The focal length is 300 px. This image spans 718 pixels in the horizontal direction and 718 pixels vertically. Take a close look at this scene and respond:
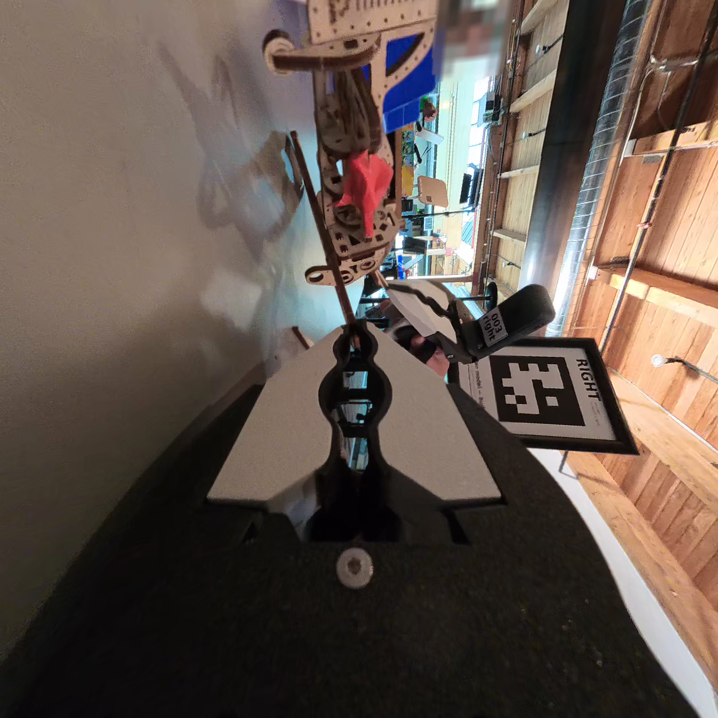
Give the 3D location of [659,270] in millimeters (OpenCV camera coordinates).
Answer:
(3163, -926, 3167)

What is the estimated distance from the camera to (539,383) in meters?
0.603

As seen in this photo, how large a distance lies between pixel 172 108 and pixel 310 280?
93mm

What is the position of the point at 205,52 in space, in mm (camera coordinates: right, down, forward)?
(-49, -98, 97)

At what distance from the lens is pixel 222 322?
105 mm

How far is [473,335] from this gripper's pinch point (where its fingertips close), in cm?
24.0

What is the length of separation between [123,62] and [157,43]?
1.7 cm

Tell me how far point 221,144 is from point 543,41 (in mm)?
7687

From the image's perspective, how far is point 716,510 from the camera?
2.259m

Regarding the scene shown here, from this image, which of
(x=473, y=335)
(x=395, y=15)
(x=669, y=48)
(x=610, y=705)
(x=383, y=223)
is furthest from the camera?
(x=669, y=48)

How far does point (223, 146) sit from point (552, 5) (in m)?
7.744

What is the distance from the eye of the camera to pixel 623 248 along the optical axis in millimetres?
3517

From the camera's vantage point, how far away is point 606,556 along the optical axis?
10.172 feet

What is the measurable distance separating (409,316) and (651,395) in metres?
4.331

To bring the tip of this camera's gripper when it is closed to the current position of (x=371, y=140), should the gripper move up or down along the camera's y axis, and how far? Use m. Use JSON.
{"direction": "up", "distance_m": 0.069}

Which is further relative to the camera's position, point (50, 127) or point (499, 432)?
point (499, 432)

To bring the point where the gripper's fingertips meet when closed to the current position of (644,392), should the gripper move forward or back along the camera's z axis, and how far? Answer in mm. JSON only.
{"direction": "forward", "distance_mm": 3198}

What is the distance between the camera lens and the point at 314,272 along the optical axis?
0.166m

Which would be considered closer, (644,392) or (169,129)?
(169,129)

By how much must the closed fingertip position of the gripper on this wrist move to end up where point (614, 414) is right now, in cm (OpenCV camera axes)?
(47.2, 11.7, 40.3)

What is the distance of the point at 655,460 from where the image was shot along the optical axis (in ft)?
10.324

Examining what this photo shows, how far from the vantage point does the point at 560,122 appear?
10.919ft

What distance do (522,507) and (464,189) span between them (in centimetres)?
300.8

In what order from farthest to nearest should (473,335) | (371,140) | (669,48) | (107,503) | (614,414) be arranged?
(669,48)
(614,414)
(473,335)
(371,140)
(107,503)

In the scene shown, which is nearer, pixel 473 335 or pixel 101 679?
pixel 101 679

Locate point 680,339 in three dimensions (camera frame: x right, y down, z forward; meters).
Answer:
(3.127, -0.188, 2.934)

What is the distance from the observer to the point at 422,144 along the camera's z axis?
3.546 m
